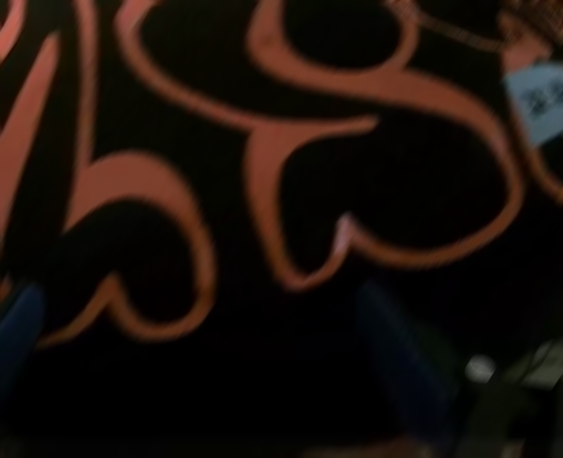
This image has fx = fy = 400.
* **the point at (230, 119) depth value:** 11.3 cm
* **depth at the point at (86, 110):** 11.0 cm
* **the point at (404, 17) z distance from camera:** 12.6 cm
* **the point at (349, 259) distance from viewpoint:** 11.2 cm
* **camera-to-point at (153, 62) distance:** 11.5 cm
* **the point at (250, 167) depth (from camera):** 11.1 cm
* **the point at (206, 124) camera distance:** 11.2 cm
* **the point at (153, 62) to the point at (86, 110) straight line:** 2.7 cm
